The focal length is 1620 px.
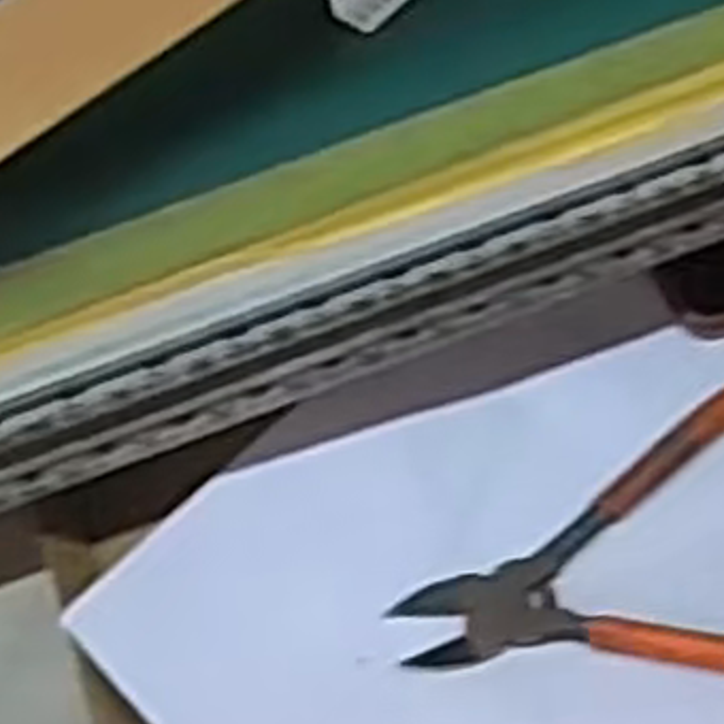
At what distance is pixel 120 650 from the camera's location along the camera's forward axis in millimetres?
414

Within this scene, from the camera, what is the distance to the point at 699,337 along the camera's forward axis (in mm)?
459

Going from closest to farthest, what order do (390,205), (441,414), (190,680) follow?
(390,205) → (190,680) → (441,414)

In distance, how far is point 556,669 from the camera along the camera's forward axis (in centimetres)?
42.1

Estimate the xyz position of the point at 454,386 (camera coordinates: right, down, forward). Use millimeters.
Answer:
(27, 7, 465)

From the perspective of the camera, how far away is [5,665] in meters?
0.448

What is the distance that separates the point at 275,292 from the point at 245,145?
0.124ft

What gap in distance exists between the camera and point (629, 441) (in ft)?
1.460

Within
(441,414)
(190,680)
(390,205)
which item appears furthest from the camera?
(441,414)

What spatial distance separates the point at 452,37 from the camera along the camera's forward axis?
38.7 centimetres

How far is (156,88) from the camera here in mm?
380

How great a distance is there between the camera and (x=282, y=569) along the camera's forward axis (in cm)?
43.3

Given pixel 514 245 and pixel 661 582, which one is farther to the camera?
pixel 661 582

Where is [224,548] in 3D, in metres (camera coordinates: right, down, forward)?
(-0.036, 0.049, 0.434)

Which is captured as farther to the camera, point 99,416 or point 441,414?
point 441,414

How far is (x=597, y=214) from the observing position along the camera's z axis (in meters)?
0.371

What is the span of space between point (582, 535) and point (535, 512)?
15 millimetres

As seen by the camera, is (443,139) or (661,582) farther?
(661,582)

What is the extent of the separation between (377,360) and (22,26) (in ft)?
0.387

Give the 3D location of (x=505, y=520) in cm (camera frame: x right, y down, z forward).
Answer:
(3.9, 4.3, 43.9)

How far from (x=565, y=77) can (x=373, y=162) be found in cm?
4.7

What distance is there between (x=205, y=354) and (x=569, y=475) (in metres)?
0.123

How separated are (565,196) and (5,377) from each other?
131mm
